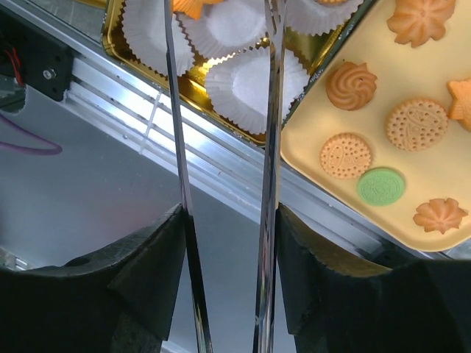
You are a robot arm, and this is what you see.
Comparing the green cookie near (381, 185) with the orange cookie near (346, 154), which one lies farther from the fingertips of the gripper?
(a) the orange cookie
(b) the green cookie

b

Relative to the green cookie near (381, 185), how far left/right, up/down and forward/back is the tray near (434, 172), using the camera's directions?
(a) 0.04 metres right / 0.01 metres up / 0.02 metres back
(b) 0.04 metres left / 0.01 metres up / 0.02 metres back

a

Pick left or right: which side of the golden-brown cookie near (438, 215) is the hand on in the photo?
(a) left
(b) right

a

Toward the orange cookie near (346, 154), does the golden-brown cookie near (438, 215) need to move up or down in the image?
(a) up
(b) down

a

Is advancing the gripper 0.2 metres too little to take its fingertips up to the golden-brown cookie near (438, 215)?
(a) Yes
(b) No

b

